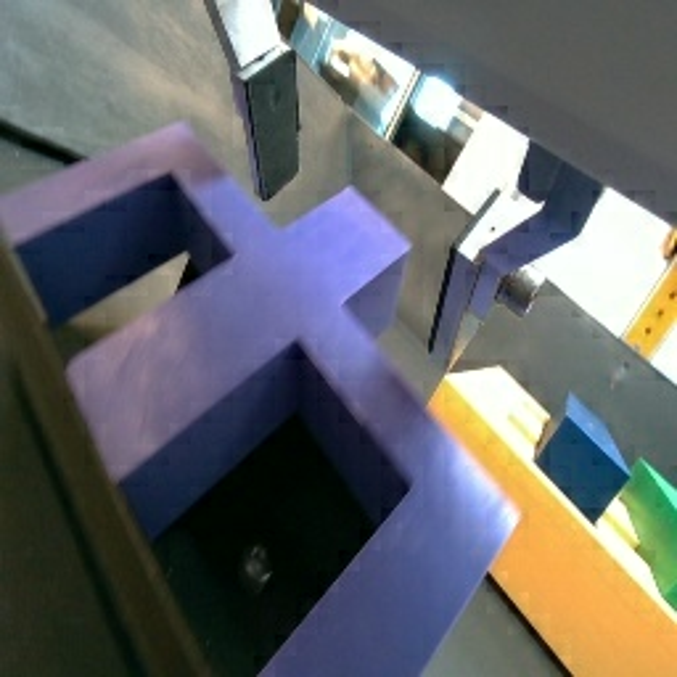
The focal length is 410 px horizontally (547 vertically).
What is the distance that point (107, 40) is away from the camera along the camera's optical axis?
0.951 ft

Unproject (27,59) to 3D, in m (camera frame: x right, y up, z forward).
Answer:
(-0.181, 0.125, 0.244)

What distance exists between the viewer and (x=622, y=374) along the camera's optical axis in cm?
45.7

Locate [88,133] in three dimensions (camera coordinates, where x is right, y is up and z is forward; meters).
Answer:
(-0.161, 0.102, 0.271)

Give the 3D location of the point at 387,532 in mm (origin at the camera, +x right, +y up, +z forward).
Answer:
(12, -32, 89)

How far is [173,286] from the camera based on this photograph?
0.242 meters

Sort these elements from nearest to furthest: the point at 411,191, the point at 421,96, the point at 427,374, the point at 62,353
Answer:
the point at 62,353, the point at 427,374, the point at 411,191, the point at 421,96

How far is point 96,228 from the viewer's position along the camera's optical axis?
0.136m

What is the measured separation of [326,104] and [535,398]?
15.86 inches

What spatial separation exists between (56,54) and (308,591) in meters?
0.286

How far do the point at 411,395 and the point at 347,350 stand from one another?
0.019m

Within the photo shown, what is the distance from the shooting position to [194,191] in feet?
0.457

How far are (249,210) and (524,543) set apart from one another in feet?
0.634

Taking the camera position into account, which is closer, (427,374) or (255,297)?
(255,297)

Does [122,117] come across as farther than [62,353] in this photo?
Yes

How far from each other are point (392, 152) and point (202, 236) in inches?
20.09

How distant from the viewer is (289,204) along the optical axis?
0.472m

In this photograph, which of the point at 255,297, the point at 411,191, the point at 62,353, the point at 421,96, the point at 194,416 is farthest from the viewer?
the point at 421,96

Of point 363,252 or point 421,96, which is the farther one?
point 421,96

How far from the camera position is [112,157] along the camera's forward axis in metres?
0.145

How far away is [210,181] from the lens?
0.143 metres

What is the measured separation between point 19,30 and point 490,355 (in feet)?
1.622

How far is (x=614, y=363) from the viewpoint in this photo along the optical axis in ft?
1.513
